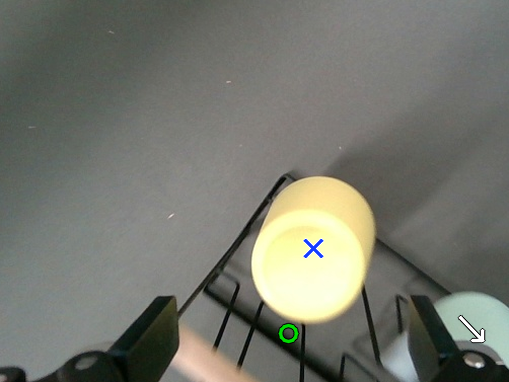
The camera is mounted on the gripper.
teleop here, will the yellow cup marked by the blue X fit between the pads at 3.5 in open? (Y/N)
Y
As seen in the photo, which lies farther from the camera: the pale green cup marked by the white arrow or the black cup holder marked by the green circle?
the black cup holder
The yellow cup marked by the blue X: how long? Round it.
3 in
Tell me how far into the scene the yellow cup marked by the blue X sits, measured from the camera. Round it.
7 in
